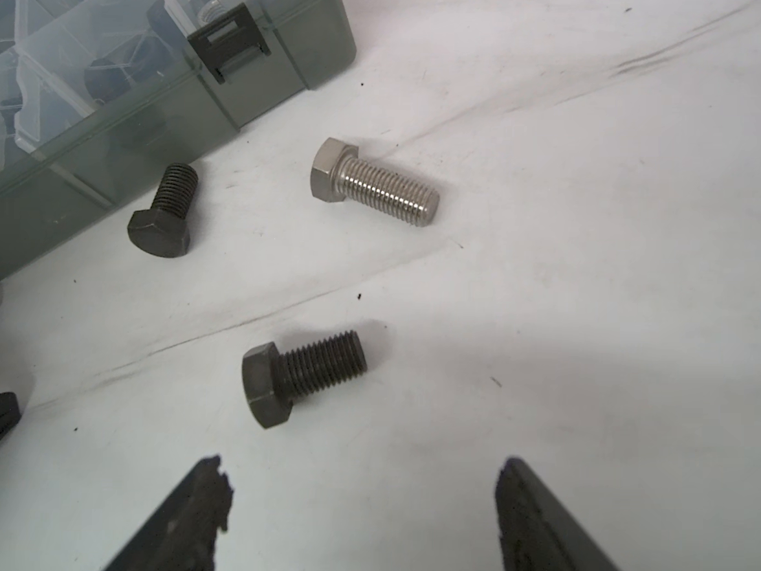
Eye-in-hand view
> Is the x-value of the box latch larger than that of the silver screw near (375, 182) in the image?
no
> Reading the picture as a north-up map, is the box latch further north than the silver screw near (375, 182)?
yes
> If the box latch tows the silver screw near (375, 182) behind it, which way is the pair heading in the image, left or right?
left
